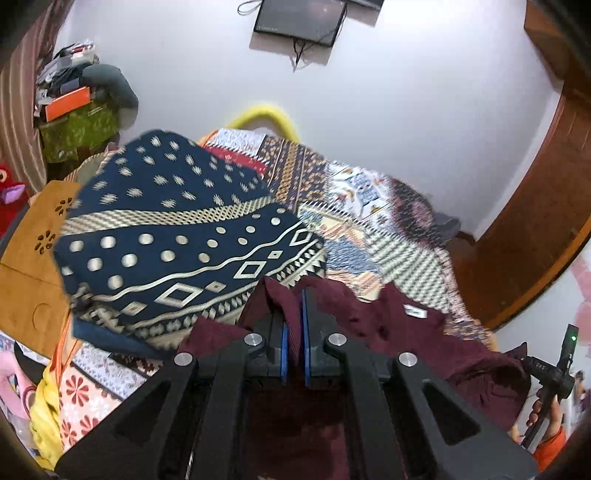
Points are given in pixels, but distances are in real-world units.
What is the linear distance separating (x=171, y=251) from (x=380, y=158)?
144.9 centimetres

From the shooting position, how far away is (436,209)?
160.4 cm

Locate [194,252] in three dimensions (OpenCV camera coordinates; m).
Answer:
(-0.067, 0.009, 0.140)

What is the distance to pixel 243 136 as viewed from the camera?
1.736 ft

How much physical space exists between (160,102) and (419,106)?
1.56 metres

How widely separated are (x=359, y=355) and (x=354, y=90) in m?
1.32

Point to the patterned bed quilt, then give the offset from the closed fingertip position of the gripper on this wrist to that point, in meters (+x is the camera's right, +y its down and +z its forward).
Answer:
(362, 229), offset (0.152, -0.054, 0.382)

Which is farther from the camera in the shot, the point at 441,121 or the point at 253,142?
the point at 441,121

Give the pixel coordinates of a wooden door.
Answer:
(547, 220)

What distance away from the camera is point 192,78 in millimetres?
940

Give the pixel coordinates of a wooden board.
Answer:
(29, 258)

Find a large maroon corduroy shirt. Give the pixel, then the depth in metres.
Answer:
(399,333), 0.253 metres

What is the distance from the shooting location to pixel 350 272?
365mm

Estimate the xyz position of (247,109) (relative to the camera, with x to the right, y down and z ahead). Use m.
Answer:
(-0.276, -0.727, 1.113)

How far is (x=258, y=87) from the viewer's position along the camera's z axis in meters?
1.02

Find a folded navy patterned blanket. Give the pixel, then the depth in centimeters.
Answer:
[177,244], 13.4 centimeters

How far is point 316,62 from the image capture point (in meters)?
0.92

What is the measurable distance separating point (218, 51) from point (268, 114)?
1.598ft

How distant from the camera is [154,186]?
0.15 metres

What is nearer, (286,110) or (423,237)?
(423,237)

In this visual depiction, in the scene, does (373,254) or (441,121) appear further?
(441,121)

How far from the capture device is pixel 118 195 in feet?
0.40
